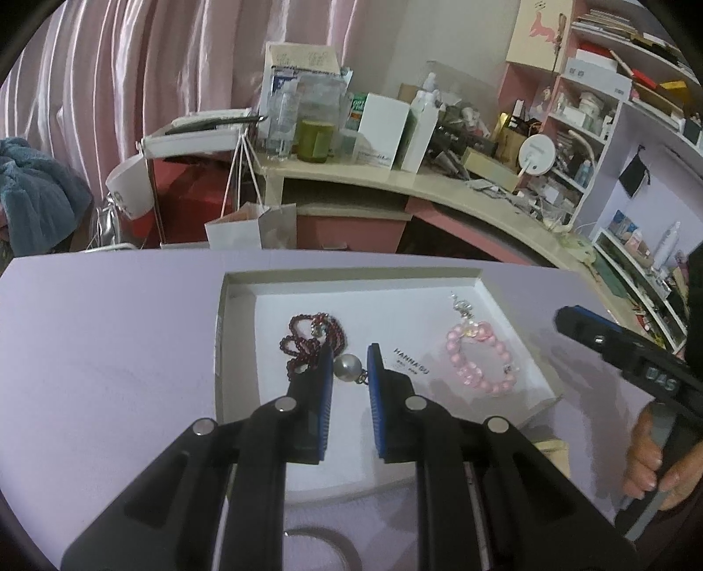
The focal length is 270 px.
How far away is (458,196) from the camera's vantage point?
63.8cm

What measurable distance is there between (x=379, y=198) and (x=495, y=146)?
658 mm

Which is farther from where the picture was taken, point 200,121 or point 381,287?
point 200,121

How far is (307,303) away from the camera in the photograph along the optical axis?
249 mm

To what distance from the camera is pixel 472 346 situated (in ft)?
0.827

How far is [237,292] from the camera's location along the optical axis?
0.231 metres

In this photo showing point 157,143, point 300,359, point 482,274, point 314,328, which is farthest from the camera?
point 157,143

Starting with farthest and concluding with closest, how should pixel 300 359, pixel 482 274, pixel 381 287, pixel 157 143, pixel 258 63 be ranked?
pixel 258 63 > pixel 157 143 > pixel 482 274 > pixel 381 287 > pixel 300 359

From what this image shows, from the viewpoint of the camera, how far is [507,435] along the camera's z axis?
0.199 feet

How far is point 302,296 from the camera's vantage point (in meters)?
0.253

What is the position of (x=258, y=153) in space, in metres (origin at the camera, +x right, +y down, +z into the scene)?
(-0.209, -0.302, 0.534)

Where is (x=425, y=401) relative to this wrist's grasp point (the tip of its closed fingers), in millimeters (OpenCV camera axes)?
(25, 3, -50)

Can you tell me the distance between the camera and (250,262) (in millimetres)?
278

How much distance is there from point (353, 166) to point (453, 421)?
0.632 metres

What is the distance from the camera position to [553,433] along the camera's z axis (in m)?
0.185

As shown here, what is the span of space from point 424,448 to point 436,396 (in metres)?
0.157

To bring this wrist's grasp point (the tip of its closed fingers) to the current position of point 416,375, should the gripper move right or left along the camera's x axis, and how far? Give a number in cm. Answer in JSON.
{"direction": "right", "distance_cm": 5.6}

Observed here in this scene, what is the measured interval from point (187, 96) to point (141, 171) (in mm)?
451

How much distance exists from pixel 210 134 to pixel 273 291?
14.43 inches

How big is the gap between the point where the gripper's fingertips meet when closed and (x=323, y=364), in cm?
2.6

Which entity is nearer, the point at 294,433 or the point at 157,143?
the point at 294,433

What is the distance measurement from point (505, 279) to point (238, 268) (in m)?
0.367

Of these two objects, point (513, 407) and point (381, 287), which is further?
point (381, 287)

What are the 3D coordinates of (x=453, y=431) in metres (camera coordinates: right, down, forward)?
(0.029, 0.042, 0.066)

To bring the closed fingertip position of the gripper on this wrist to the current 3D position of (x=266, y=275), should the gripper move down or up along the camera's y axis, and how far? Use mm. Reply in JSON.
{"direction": "up", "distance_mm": 46}

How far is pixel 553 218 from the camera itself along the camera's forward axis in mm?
703

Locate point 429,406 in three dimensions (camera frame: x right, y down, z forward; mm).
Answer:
(25, 38, 78)
